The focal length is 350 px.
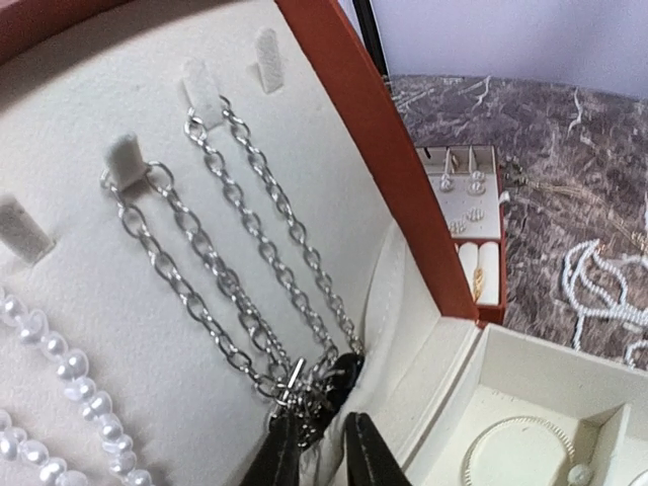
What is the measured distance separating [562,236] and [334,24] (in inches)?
9.59

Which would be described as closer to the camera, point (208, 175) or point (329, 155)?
point (208, 175)

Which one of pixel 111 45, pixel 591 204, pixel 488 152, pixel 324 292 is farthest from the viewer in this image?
pixel 488 152

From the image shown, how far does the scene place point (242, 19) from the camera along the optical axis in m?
0.088

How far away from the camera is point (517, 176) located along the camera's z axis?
1.002 ft

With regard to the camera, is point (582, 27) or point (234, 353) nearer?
point (234, 353)

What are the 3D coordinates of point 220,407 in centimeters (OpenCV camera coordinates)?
(-2.6, 4.4, 8.5)

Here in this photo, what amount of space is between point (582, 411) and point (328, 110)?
0.185 m

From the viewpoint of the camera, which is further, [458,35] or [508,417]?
[458,35]

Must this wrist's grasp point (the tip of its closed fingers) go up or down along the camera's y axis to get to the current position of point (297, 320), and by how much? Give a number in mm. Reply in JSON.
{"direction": "up", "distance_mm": 31}

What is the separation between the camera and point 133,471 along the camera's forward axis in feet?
0.216

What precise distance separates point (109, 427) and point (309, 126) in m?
0.102

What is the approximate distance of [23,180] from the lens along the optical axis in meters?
0.055

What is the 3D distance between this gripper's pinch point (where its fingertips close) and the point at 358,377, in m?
0.022

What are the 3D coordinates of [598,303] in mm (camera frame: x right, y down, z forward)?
(190, 39, 177)

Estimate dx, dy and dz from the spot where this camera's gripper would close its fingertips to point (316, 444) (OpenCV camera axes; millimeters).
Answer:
(-2, 8, 3)

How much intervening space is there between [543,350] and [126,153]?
0.549ft

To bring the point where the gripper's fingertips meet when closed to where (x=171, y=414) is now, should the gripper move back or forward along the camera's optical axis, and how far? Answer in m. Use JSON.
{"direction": "back", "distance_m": 0.017}

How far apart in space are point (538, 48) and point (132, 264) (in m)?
0.744

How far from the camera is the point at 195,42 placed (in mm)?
80

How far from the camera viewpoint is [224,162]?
0.285 ft

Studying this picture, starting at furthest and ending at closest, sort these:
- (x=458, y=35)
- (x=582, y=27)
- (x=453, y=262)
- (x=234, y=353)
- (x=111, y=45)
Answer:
1. (x=458, y=35)
2. (x=582, y=27)
3. (x=453, y=262)
4. (x=234, y=353)
5. (x=111, y=45)

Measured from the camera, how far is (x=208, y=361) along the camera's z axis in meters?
0.083

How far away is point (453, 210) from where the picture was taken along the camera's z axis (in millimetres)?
261

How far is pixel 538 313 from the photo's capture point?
0.192 meters

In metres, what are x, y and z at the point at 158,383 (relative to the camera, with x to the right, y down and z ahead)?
(-0.038, 0.034, 0.074)
